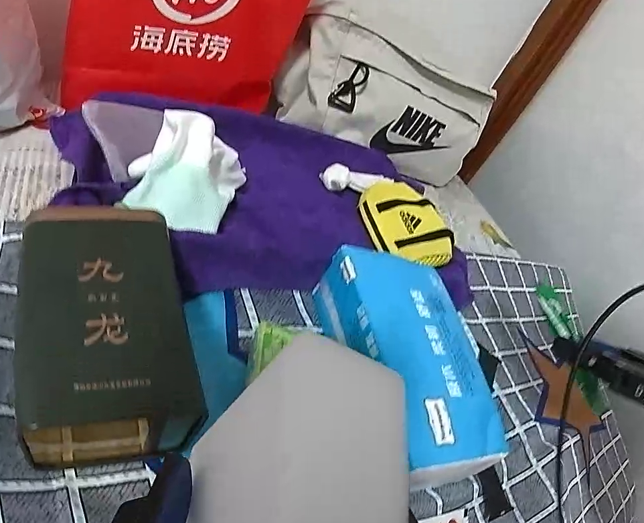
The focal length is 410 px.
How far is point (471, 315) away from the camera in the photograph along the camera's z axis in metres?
0.401

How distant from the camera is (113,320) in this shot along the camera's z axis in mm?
153

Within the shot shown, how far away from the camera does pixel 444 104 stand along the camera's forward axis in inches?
20.54

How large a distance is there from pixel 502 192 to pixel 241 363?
72.8cm

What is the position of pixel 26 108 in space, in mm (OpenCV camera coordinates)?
(-267, -168, 303)

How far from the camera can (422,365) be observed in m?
0.227

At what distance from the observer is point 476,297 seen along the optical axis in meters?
0.425

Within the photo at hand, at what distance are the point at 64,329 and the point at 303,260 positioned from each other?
0.170 metres

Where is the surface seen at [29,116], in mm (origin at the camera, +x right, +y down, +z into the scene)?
(-269, -161, 310)

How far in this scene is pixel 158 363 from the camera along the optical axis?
151 mm

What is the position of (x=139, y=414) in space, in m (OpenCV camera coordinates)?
(-0.067, 0.054, 0.133)

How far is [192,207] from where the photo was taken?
272mm

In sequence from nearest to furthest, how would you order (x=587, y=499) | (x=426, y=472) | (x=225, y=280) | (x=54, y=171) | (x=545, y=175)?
(x=426, y=472) → (x=225, y=280) → (x=54, y=171) → (x=587, y=499) → (x=545, y=175)

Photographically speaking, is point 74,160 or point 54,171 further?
point 54,171

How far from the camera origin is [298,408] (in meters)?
0.079

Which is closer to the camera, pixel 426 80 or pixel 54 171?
pixel 54 171

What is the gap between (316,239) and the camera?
351mm

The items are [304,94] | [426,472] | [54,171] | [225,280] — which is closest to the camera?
[426,472]

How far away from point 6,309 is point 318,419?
0.657 ft

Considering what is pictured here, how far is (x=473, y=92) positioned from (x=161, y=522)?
2.072 feet

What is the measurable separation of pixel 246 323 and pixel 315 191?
0.191 metres

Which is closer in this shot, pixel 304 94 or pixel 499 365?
pixel 499 365

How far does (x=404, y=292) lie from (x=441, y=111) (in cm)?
36.0
